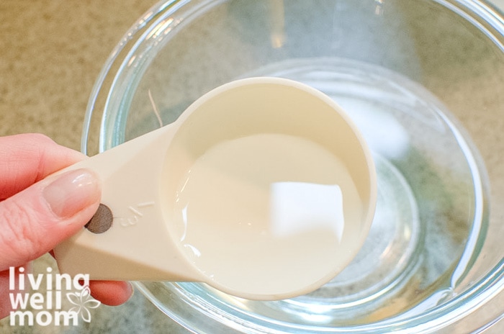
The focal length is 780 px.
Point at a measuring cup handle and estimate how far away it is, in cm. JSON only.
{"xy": [127, 219], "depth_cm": 20.5}
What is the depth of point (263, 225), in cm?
22.4
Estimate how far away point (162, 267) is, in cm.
20.4
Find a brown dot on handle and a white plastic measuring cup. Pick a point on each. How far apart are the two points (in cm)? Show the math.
Brown dot on handle: pixel (101, 220), depth ≈ 20.6 cm
White plastic measuring cup: pixel (234, 196), depth ≈ 22.7 cm
Gap across the image ≈ 3.5 cm
Depth gap = 22.7 - 20.6 = 2.1 cm
Straight-line distance = √(gap across the image² + depth gap²) = √(3.5² + 2.1²) = 4.1 cm
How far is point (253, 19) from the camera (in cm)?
27.7
